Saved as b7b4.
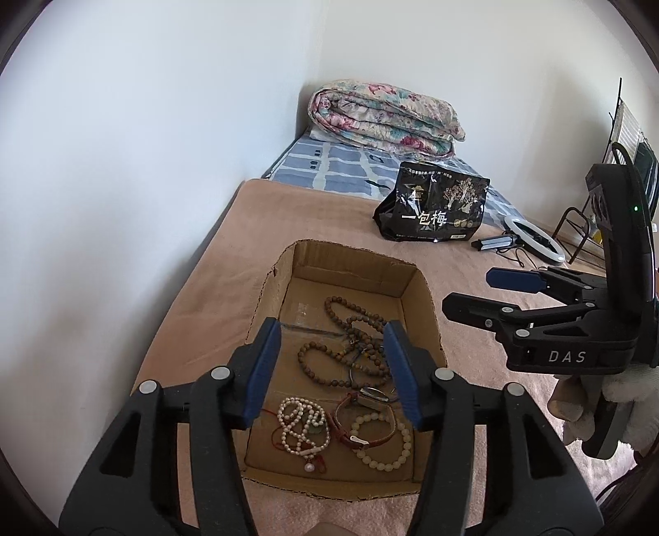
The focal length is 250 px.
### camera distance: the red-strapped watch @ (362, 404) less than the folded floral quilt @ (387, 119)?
yes

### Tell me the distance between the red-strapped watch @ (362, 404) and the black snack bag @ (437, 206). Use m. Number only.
0.381

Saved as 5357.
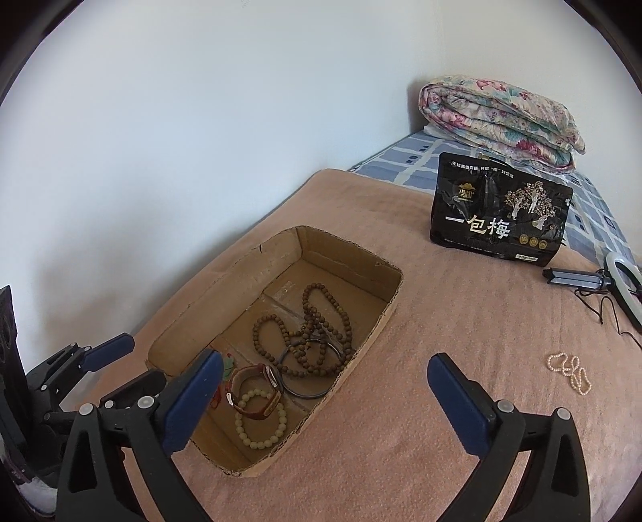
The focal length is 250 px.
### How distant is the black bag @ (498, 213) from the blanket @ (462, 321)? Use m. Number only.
0.179

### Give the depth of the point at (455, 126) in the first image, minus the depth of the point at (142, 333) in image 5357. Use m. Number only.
0.630

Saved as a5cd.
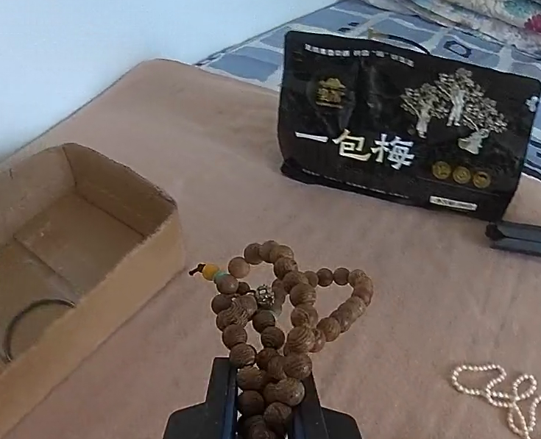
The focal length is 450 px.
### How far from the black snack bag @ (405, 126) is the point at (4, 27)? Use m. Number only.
0.454

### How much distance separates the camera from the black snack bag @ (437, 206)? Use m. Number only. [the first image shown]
0.450

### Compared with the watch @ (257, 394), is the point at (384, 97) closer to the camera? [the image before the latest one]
no

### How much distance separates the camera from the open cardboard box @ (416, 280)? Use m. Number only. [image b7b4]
0.305

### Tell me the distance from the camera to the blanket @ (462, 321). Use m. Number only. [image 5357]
0.268

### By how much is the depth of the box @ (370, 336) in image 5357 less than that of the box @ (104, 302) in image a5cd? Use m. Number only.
0.074

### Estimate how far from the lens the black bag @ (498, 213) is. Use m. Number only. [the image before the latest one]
0.294

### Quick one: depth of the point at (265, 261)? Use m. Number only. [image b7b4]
0.362

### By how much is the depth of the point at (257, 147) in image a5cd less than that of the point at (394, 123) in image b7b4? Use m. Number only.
0.496

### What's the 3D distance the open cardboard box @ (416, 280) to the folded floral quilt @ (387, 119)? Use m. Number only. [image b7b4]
0.957

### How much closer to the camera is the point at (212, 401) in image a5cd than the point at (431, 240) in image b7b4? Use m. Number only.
0.393

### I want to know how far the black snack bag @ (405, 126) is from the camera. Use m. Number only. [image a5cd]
0.396

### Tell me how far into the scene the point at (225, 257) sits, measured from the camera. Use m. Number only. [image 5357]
0.396

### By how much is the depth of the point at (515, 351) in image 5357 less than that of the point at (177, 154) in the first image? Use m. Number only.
0.038

